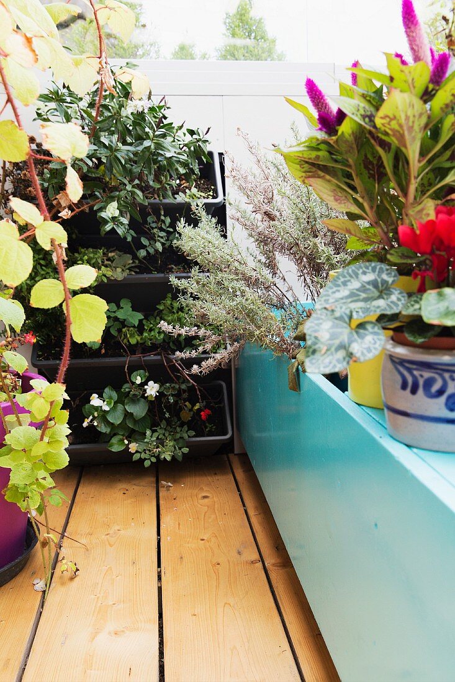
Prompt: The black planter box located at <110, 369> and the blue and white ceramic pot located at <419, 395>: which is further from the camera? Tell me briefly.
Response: The black planter box is farther.

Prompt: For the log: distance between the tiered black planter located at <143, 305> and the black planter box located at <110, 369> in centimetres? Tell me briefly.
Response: roughly 19cm

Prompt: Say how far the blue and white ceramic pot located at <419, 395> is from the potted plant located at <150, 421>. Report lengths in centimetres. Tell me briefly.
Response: Around 101cm, point to point.

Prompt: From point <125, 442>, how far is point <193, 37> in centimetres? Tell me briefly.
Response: The distance is about 113cm.

